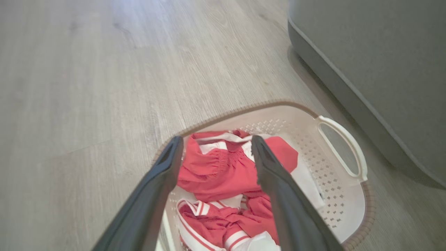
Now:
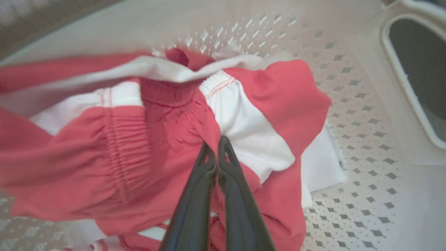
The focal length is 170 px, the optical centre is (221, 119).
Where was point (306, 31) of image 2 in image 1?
[291, 125]
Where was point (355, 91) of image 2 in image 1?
[317, 153]
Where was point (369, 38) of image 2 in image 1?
[315, 130]
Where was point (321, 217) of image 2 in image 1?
hidden
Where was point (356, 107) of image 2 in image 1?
[320, 161]
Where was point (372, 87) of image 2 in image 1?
[323, 151]
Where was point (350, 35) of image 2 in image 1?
[308, 128]
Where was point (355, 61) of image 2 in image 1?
[313, 138]
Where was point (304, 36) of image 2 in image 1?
[291, 126]
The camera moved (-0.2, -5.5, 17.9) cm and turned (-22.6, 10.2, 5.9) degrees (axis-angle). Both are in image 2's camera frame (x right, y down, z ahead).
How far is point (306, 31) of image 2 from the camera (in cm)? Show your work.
In image 1: (291, 125)
Lens distortion: small
Corrected for the turn = (291, 125) rotated by (22.6, -10.2, -5.9) degrees = (258, 51)
Disparity in x = 258 − 306 = -48 px
Pixels from centre = 258 − 221 = 37 px
Depth = (focal length × move right − pixels from centre × move ahead) / disparity = (170 × (-0.2) − 37 × 17.9) / (-48) = (-34 − 662.3) / (-48) = -696.3 / (-48) = 14.5 cm
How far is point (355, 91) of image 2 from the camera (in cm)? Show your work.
In image 1: (317, 153)
Lens distortion: small
Corrected for the turn = (317, 153) rotated by (22.6, -10.2, -5.9) degrees = (280, 77)
Disparity in x = 280 − 355 = -75 px
Pixels from centre = 280 − 221 = 59 px
Depth = (focal length × move right − pixels from centre × move ahead) / disparity = (170 × (-0.2) − 59 × 17.9) / (-75) = (-34 − 1056.1) / (-75) = -1090.1 / (-75) = 14.5 cm
